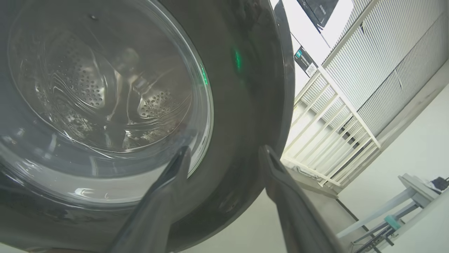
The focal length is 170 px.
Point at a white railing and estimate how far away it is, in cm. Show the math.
Position in the image: (332, 142)
Endpoints: (290, 165), (352, 105)
Span in pixels = √((352 - 290)² + (165 - 105)²) = 86 px
Actual span ≈ 87.0 cm
Distance from the camera = focal length × actual span / span in pixels = 170 × 87.0 / 86 = 172.0 cm
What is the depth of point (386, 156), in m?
2.021
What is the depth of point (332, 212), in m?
1.684
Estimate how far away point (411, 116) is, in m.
1.985
